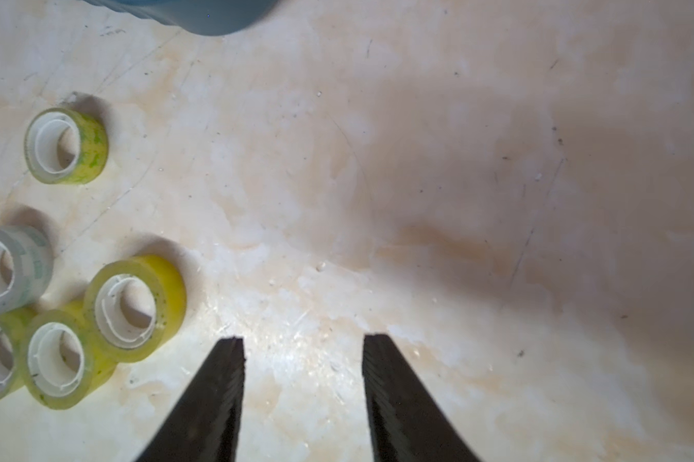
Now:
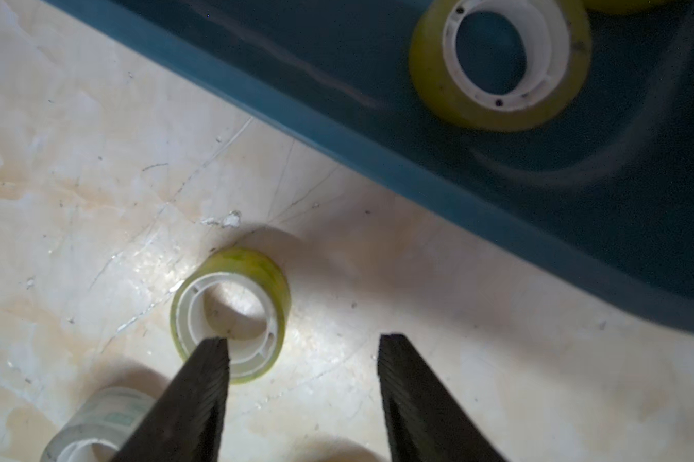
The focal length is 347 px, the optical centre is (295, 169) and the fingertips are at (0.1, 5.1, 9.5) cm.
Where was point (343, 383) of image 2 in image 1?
[143, 192]
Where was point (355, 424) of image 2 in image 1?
[154, 220]
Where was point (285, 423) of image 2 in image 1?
[112, 230]
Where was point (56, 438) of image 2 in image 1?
out of view
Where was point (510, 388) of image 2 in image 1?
[245, 172]
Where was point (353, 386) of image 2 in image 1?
[150, 194]
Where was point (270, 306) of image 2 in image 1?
[77, 131]
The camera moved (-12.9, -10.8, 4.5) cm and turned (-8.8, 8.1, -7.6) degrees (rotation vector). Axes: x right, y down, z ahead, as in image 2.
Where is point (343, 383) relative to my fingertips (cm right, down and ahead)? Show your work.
In image 1: (143, 192)
Lens distortion: small
Without the rotation = (143, 192) rotated by (8.8, -8.1, 7.6) degrees = (81, 113)
Parallax in y = 113 - 383 = -270 px
Pixels from centre = 113 - 169 = -56 px
Depth = (focal length · move down - pixels from centre · move ahead) / parallax = (347 · (-10.8) - (-56) · 4.5) / (-270) = (-3747.6 - (-252)) / (-270) = -3495.6 / (-270) = 12.9 cm
Right of the camera ≈ 1.8 cm
Down from the camera ≈ 7.4 cm
From the fingertips = (right, down, depth) - fingertips = (1.8, 7.4, 12.9) - (0.1, 5.1, 9.5) = (1.7, 2.3, 3.4) cm
Between the fingers? no
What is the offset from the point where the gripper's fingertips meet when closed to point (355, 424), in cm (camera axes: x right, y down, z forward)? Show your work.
In image 1: (154, 220)
Lens distortion: small
Without the rotation = (154, 220) rotated by (8.8, -8.1, 7.6) degrees = (92, 144)
Parallax in y = 144 - 424 = -280 px
Pixels from centre = 144 - 169 = -25 px
Depth = (focal length · move down - pixels from centre · move ahead) / parallax = (347 · (-10.8) - (-25) · 4.5) / (-280) = (-3747.6 - (-112.5)) / (-280) = -3635.1 / (-280) = 13.0 cm
Right of the camera ≈ 2.3 cm
Down from the camera ≈ 8.9 cm
From the fingertips = (right, down, depth) - fingertips = (2.3, 8.9, 13.0) - (0.1, 5.1, 9.5) = (2.2, 3.8, 3.5) cm
Between the fingers? no
